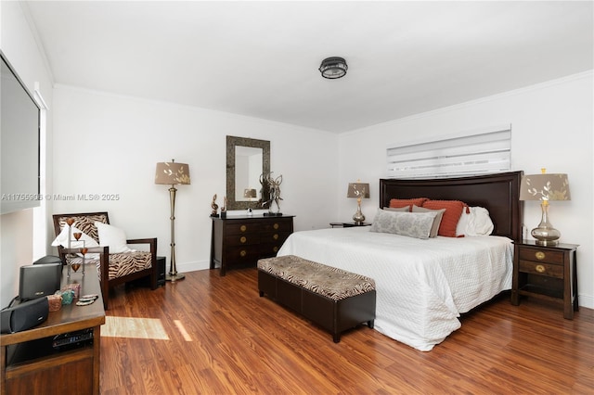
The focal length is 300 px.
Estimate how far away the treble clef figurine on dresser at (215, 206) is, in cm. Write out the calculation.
Opposite edges: (214, 193), (214, 216)
Real size ≈ 34.8 cm
Size in pixels = 216 - 193 = 23 px
Depth = focal length * real size / size in pixels = 300 * 34.8 / 23 = 453.9 cm
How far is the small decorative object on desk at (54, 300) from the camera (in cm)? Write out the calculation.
Opposite edges: (56, 291), (56, 311)
Real size ≈ 10.1 cm
Size in pixels = 311 - 291 = 20 px
Depth = focal length * real size / size in pixels = 300 * 10.1 / 20 = 151.5 cm
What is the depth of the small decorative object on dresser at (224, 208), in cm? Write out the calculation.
Opposite edges: (224, 196), (223, 218)
Real size ≈ 33.1 cm
Size in pixels = sqrt((224 - 223)^2 + (218 - 196)^2) = 22 px
Depth = focal length * real size / size in pixels = 300 * 33.1 / 22 = 451.4 cm
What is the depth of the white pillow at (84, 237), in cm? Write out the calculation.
Opposite edges: (52, 241), (98, 245)
Real size ≈ 33.9 cm
Size in pixels = sqrt((98 - 52)^2 + (245 - 241)^2) = 46 px
Depth = focal length * real size / size in pixels = 300 * 33.9 / 46 = 221.1 cm
